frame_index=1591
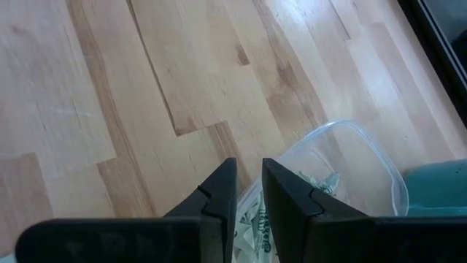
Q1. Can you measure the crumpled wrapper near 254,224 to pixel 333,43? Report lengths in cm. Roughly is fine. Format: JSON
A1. {"estimate_cm": 22}

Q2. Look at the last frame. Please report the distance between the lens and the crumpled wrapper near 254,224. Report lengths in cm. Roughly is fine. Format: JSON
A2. {"estimate_cm": 17}

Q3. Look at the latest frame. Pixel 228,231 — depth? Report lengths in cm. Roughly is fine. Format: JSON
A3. {"estimate_cm": 7}

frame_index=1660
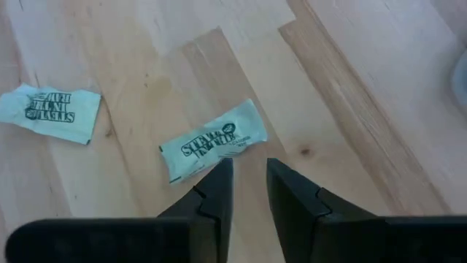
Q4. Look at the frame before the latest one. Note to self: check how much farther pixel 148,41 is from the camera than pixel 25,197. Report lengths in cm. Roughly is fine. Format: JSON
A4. {"estimate_cm": 5}

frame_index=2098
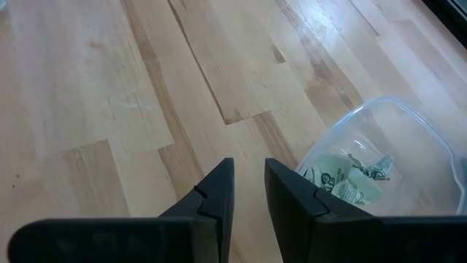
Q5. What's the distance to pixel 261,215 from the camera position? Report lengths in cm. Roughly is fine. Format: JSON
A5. {"estimate_cm": 17}

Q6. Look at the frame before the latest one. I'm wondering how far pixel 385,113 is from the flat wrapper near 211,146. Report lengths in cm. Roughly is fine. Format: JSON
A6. {"estimate_cm": 10}

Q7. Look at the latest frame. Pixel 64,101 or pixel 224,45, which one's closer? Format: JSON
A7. {"estimate": "pixel 64,101"}

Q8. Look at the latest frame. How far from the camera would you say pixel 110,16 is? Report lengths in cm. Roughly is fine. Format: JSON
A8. {"estimate_cm": 22}

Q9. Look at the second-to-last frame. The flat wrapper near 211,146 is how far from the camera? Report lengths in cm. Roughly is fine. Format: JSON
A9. {"estimate_cm": 14}

